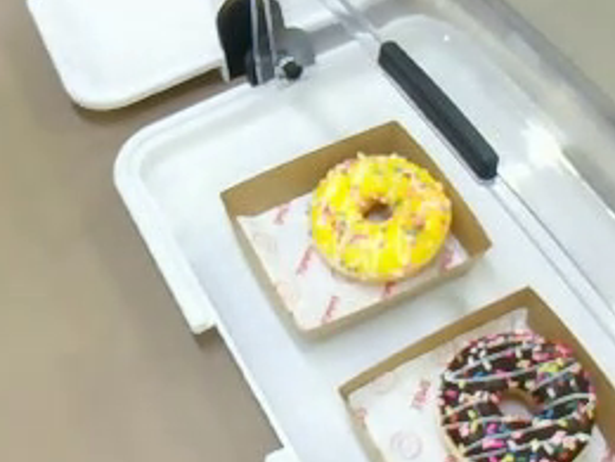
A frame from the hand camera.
**Reading the image from its right edge, does the yellow donut at (382,212) come later than the sprinkled donut at (514,453)?**
yes

**To stop the yellow donut at (382,212) from being pushed sideways into the sprinkled donut at (514,453), which side of the yellow donut at (382,212) should a stopper go on, right or left, as the camera sees it?**
right

**Suppose the image is mirrored top-to-bottom; is the sprinkled donut at (514,453) then positioned lower in it than the yellow donut at (382,212)?**
no

